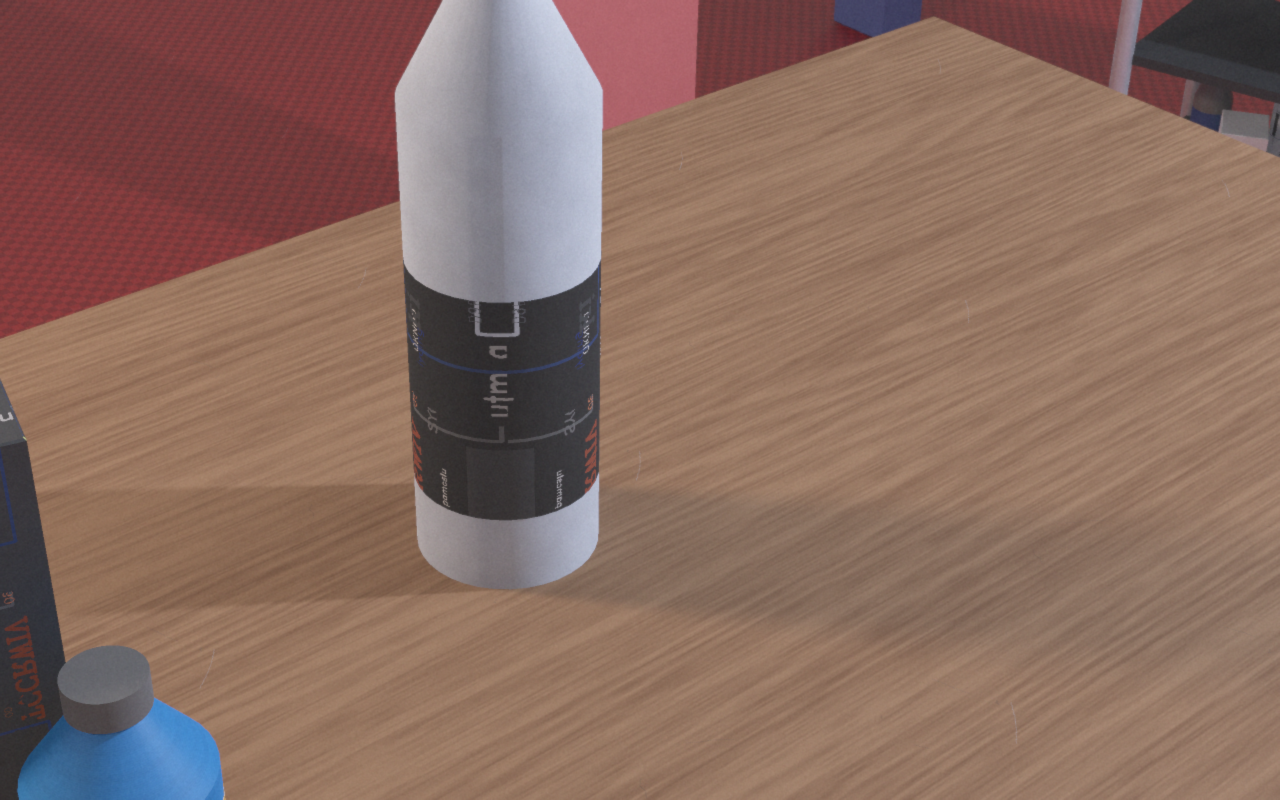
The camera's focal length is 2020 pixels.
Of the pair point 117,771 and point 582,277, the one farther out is point 582,277.
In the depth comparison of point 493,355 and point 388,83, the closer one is point 493,355.
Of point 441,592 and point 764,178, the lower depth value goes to point 441,592.
